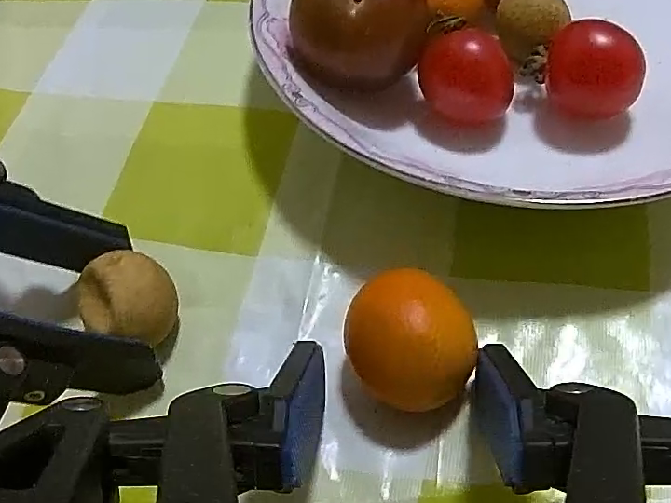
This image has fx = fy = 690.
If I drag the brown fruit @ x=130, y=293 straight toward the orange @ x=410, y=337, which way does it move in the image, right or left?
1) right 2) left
1)
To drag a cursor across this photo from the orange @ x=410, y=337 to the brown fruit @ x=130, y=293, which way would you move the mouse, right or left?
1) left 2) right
1)
